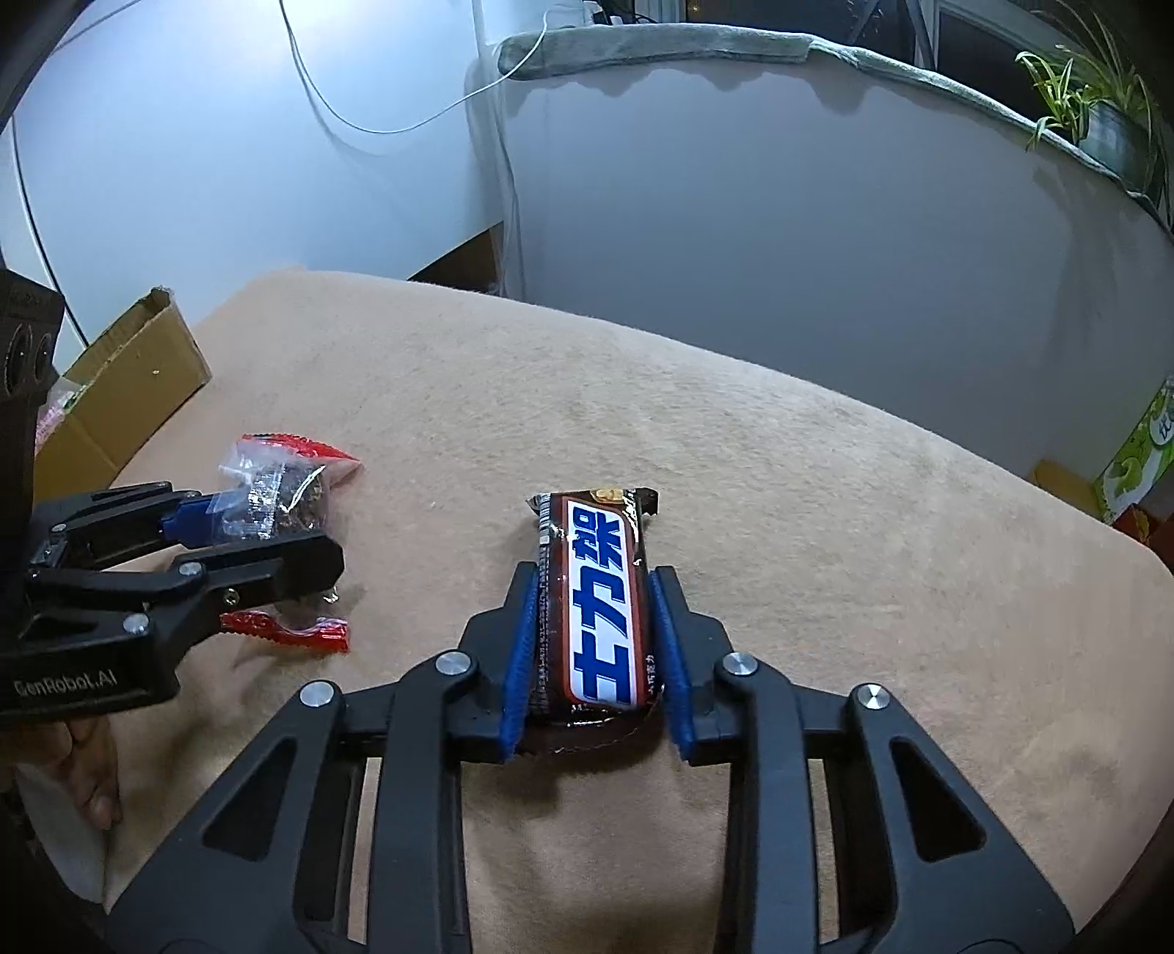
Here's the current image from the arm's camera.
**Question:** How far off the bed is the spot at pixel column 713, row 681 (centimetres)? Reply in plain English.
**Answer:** Relative to the bed, the height of the spot at pixel column 713, row 681 is 4.2 cm.

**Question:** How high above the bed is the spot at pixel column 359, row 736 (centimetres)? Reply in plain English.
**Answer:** Measured up from the bed, the spot at pixel column 359, row 736 is at 5.0 cm.

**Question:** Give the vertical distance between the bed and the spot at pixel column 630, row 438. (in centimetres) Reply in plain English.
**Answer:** Relative to the bed, the height of the spot at pixel column 630, row 438 is 0.0 cm.

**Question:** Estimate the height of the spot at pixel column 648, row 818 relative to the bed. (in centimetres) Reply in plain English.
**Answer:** Relative to the bed, the height of the spot at pixel column 648, row 818 is 0.0 cm.

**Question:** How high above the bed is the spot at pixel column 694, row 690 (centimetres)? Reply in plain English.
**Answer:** Relative to the bed, the height of the spot at pixel column 694, row 690 is 4.3 cm.

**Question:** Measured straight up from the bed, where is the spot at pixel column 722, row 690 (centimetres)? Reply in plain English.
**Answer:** Relative to the bed, the height of the spot at pixel column 722, row 690 is 4.2 cm.

